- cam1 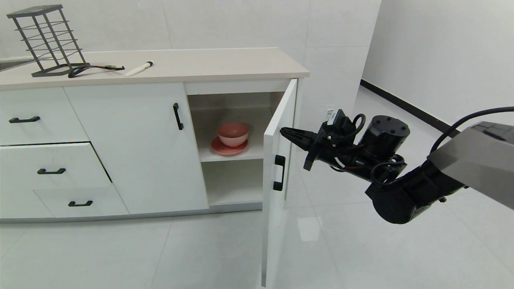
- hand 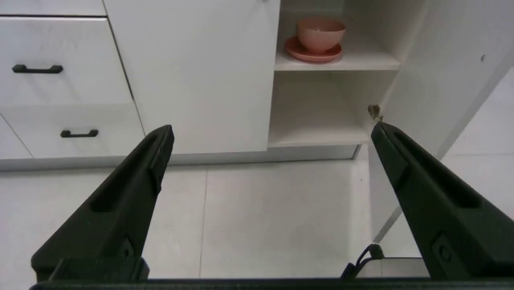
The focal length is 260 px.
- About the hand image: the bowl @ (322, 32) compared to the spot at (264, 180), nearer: The bowl @ (322, 32)
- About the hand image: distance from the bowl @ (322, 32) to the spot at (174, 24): 0.387 metres
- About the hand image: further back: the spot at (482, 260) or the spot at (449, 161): The spot at (449, 161)
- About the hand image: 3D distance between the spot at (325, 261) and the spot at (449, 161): 0.725 metres
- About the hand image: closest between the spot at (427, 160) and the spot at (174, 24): The spot at (427, 160)
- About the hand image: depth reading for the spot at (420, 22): 0.678 metres
